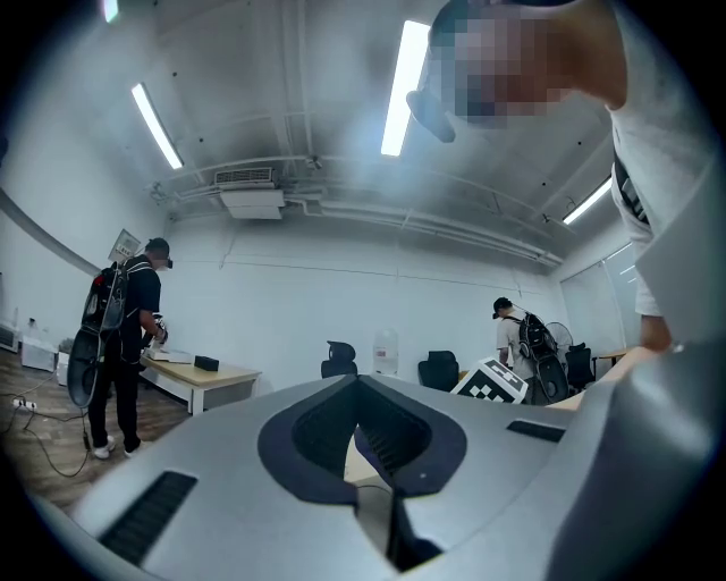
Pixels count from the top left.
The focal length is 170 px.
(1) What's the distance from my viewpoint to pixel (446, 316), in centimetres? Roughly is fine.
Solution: ~223 centimetres.
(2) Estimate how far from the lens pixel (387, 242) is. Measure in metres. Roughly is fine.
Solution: ~2.58 metres.
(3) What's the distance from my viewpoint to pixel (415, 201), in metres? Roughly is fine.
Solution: ~2.60 metres.
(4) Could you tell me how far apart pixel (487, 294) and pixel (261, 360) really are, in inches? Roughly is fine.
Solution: ~135 inches.
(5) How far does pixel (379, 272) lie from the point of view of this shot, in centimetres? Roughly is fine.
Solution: ~238 centimetres.
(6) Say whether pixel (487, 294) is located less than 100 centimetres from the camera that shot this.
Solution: No.
